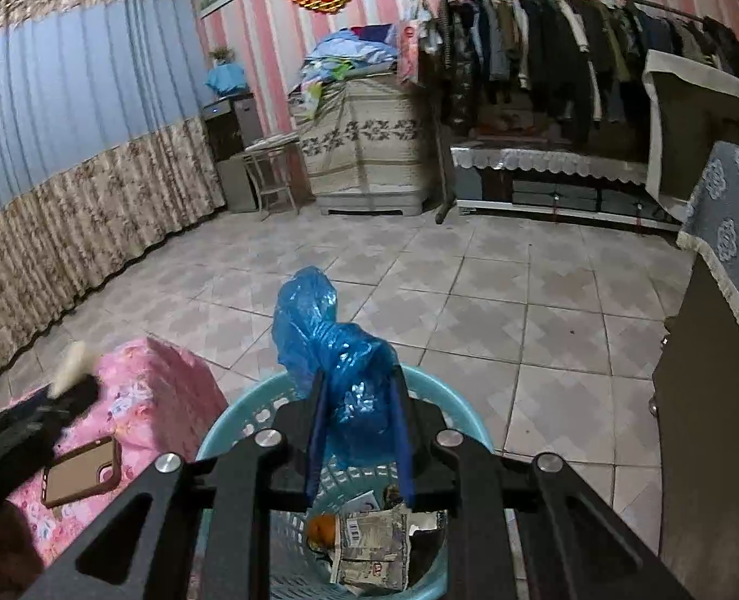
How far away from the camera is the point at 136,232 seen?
2151 mm

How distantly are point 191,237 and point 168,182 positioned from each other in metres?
0.53

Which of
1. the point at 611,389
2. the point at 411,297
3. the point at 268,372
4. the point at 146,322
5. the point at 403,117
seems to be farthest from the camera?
the point at 403,117

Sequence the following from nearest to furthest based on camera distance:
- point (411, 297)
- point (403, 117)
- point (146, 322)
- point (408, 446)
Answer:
point (408, 446)
point (411, 297)
point (146, 322)
point (403, 117)

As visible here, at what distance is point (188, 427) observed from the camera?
1.354ft

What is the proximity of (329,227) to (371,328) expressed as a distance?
1.03 meters

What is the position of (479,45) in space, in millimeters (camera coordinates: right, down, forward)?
(535, -1190, 1173)

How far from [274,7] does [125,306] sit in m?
2.44

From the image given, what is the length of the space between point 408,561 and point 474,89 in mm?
1687

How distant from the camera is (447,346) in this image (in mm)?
1022

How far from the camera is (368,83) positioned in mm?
1532

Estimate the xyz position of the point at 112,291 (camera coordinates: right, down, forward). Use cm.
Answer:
(-180.1, -4.2, 183.6)

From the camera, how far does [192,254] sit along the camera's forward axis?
2068mm

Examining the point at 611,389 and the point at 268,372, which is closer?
the point at 611,389

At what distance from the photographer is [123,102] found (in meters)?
1.71

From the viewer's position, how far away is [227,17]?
1900 mm

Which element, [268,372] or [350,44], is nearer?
[268,372]

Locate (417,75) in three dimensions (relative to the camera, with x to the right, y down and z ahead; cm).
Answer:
(25.1, -111.7, 137.9)

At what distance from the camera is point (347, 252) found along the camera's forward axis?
1.67 meters

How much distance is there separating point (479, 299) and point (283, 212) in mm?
1773

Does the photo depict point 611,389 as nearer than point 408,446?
No

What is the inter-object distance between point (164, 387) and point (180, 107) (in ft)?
9.21

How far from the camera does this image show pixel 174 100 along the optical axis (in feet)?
6.85
